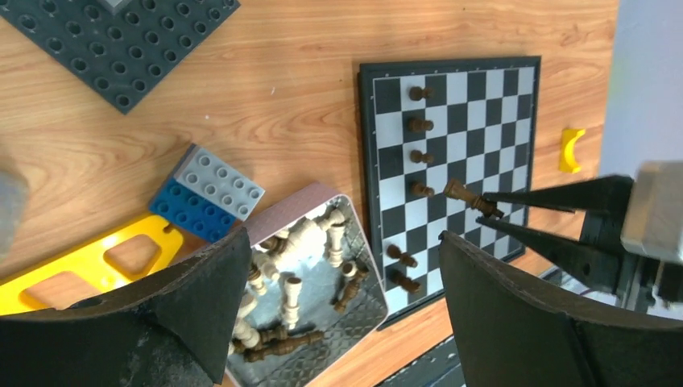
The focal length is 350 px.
From the viewpoint of this photo, the tin seen at (367,311) is 41.7 centimeters away.
From the viewpoint of this photo, the dark grey studded baseplate seen at (121,40) is 24.7 centimeters away.
Measured against the claw, the tin seen at (367,311) lies right.
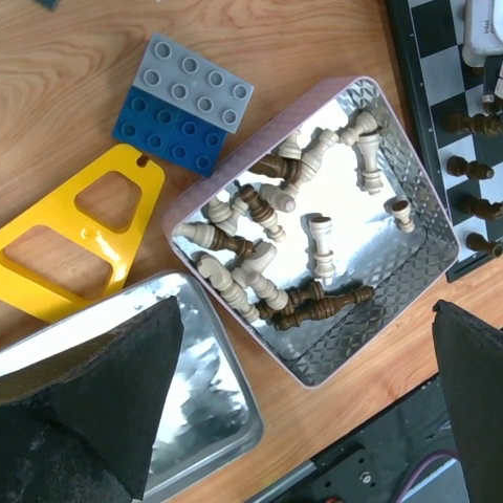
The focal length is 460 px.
From the viewpoint of this photo, the metal tin seen at (445,246) is 38.3 centimeters away.
Measured against the claw, the metal tin seen at (445,246) lies right.
